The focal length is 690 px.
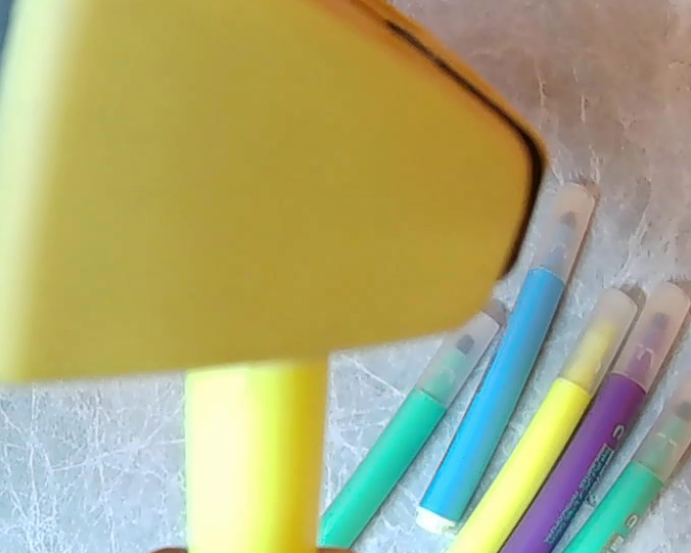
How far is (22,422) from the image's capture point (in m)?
0.329

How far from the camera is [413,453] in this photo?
0.239m

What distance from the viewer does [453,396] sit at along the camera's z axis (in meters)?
0.243

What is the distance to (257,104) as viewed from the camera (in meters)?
0.042

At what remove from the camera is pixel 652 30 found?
27.2 cm

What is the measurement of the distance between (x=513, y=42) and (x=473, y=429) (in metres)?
0.179

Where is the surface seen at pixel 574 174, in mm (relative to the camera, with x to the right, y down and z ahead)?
(94, -39, 263)

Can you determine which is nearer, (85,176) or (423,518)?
(85,176)

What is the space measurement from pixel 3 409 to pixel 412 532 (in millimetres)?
235

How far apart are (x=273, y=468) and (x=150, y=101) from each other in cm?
4.5

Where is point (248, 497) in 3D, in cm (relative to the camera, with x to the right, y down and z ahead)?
(-1.0, 2.4, 7.2)

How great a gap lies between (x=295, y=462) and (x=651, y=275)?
0.200 meters

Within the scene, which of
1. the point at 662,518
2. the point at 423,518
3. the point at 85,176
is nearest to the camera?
the point at 85,176

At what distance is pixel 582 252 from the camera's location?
0.250 m

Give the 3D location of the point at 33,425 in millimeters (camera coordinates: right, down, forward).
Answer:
(-159, 81, 325)

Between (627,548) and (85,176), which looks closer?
(85,176)

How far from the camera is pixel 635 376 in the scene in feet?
0.701

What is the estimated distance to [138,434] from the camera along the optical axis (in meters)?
0.296

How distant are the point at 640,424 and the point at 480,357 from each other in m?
0.066

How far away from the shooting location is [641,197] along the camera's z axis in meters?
0.247

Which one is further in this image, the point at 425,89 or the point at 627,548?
the point at 627,548

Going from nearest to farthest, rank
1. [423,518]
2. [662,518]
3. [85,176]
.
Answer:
[85,176]
[662,518]
[423,518]

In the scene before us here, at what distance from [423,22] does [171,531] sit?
0.874ft
